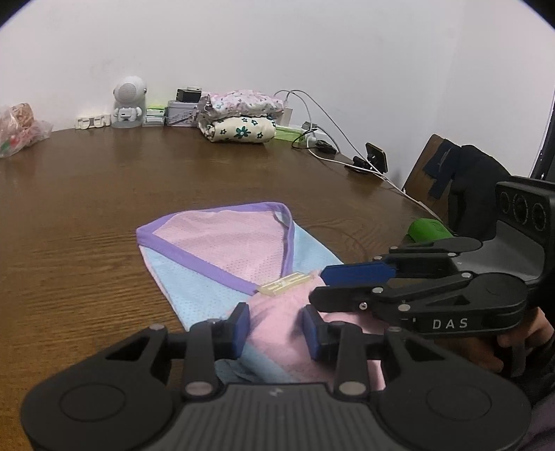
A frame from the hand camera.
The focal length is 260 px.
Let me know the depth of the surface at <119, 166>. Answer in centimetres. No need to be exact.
About 33 cm.

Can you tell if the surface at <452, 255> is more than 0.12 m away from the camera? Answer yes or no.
Yes.

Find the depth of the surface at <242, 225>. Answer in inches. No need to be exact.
About 10 in.

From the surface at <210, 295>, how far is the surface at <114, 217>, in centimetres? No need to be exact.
I'd say 14 cm.

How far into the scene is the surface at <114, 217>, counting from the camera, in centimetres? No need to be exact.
Estimated at 23 cm.

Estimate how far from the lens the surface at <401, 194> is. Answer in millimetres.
The surface at <401, 194> sits about 544 mm away.

